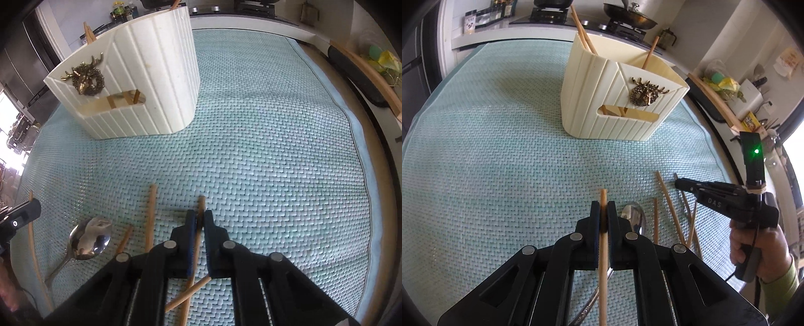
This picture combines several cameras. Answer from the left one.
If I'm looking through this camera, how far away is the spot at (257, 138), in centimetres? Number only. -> 15.3
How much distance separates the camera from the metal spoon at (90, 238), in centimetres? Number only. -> 12.5
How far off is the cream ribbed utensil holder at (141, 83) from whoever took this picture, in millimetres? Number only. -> 102
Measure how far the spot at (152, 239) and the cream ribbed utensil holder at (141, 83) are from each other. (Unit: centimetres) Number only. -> 13.2
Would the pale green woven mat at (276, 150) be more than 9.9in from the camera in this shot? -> No.
